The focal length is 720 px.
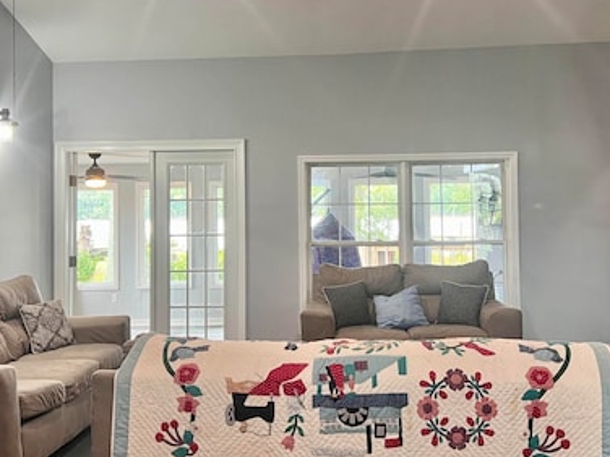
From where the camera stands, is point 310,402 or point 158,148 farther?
point 158,148

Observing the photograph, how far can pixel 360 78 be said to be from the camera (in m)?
6.20

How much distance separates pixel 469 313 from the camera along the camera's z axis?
219 inches

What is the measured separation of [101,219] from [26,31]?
334 centimetres

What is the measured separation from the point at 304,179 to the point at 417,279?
51.7 inches

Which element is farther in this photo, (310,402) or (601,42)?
(601,42)

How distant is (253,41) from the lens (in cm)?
605

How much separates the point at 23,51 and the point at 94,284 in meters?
3.67

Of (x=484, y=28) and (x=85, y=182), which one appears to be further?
(x=85, y=182)

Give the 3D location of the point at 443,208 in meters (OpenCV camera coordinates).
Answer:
(1.22, -0.18, 6.34)

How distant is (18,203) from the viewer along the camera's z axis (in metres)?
5.89

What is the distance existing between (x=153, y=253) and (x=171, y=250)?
0.57 feet

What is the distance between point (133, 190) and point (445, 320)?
4702mm

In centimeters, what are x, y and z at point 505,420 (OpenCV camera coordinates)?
(59, 56, 217)

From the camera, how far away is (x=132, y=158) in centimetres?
828

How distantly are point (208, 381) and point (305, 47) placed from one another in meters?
4.39

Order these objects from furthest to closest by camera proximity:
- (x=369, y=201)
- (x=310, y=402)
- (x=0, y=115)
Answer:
1. (x=369, y=201)
2. (x=0, y=115)
3. (x=310, y=402)

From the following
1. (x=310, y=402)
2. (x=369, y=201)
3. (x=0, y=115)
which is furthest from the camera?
(x=369, y=201)

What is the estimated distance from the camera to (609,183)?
5983mm

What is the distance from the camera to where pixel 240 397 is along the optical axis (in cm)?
224

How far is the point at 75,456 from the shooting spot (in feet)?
14.2

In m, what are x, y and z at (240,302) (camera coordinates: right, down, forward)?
(-0.56, 0.64, 6.37)

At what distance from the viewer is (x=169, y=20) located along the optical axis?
5720 millimetres
